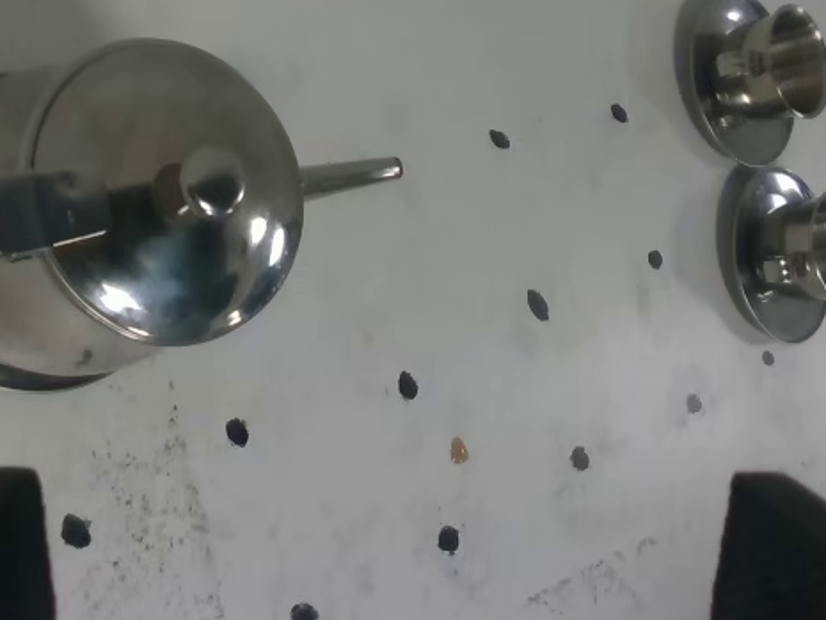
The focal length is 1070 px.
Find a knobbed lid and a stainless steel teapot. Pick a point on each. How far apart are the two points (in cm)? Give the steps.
Knobbed lid: at (187, 148), depth ≈ 24.7 cm
Stainless steel teapot: at (135, 182), depth ≈ 23.9 cm
Gap in the image plane ≈ 1.3 cm
Depth gap = 24.7 - 23.9 = 0.8 cm
Straight-line distance = sqrt(gap in the image plane^2 + depth gap^2) = sqrt(1.3^2 + 0.8^2) = 1.5 cm
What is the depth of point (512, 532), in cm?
44.1
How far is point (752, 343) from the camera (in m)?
0.593
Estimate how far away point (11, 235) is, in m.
0.218
